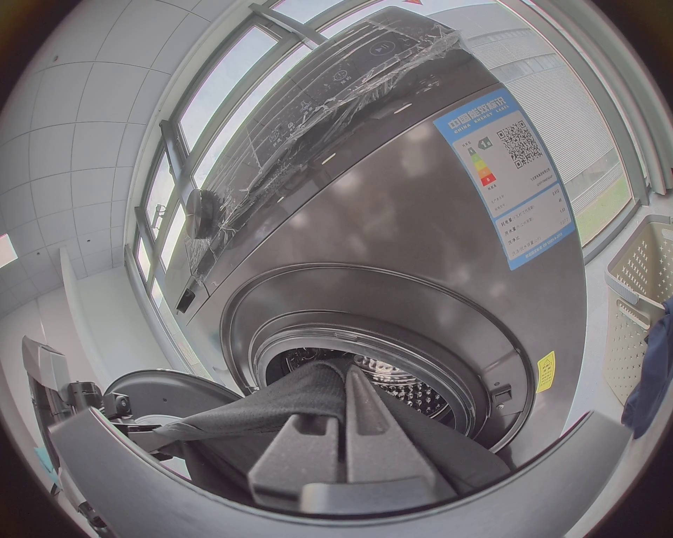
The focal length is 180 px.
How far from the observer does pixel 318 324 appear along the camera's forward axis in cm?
17.9

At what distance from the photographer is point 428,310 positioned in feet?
0.432

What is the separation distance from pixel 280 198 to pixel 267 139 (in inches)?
2.10

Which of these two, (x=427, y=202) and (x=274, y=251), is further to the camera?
(x=274, y=251)

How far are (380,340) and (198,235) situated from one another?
0.227 meters

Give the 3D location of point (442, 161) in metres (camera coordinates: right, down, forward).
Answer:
(0.066, -0.067, 0.095)

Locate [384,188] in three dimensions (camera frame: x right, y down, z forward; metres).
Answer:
(0.032, -0.053, 0.113)

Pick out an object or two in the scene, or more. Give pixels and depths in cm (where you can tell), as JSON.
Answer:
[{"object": "basket", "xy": [634, 281]}, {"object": "blue cloth", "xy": [652, 378]}, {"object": "washer", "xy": [393, 231], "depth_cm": 11.9}, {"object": "garment", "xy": [281, 406]}, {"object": "door", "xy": [169, 393]}, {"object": "drum", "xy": [403, 385]}]

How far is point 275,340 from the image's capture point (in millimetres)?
207

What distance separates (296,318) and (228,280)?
0.317 ft

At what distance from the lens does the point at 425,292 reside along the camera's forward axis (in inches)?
4.99

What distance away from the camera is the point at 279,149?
12.3 centimetres

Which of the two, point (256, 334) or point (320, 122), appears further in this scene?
point (256, 334)

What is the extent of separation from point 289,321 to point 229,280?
3.50 inches

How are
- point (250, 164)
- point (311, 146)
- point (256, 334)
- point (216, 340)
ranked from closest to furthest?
point (311, 146), point (250, 164), point (256, 334), point (216, 340)

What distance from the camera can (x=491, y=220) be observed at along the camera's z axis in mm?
93

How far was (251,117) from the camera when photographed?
0.134 m

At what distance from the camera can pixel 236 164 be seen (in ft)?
0.489
